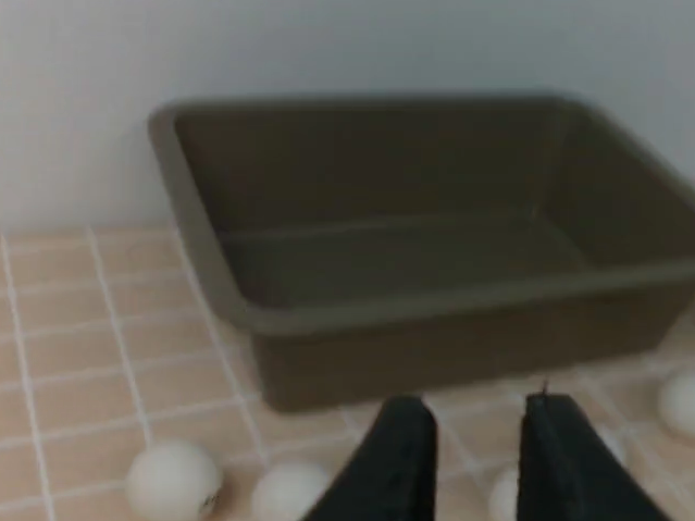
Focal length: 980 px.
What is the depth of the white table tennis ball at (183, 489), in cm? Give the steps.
Physical span ~ 3.9 cm
Edge pixels: (131, 464), (214, 505)
Apparent span = sqrt((214 - 131)**2 + (505 - 464)**2) = 93 px
Distance from the camera = focal length * physical span / apparent span = 980 * 3.9 / 93 = 41.1 cm
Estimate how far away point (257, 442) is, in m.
0.48
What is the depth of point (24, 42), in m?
0.54
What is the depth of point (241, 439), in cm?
48.2
